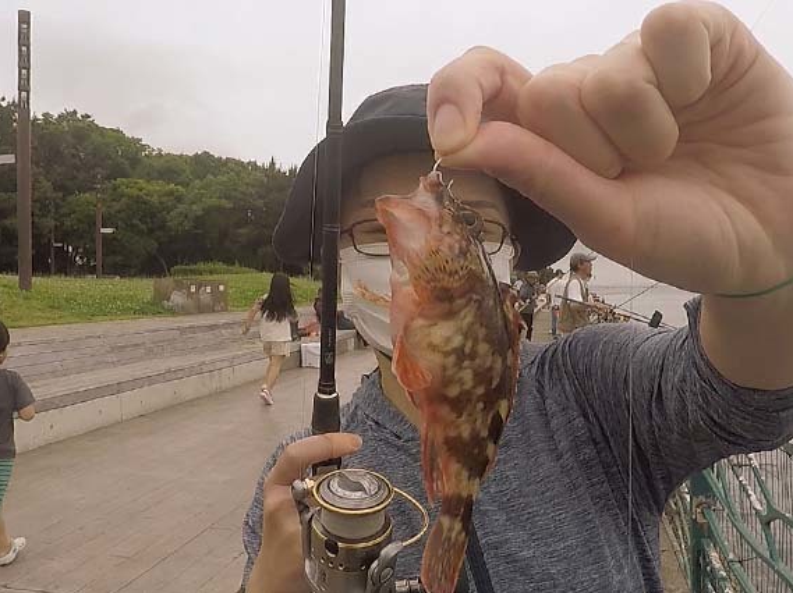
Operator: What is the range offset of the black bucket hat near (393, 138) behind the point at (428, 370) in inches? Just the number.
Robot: 5.9
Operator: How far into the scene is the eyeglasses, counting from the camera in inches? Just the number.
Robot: 29.3
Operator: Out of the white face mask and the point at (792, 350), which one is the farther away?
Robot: white face mask
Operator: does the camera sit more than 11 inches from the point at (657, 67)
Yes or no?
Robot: Yes
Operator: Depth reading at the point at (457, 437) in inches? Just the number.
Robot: 23.9
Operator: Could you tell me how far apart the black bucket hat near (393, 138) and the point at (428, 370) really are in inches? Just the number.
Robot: 9.4
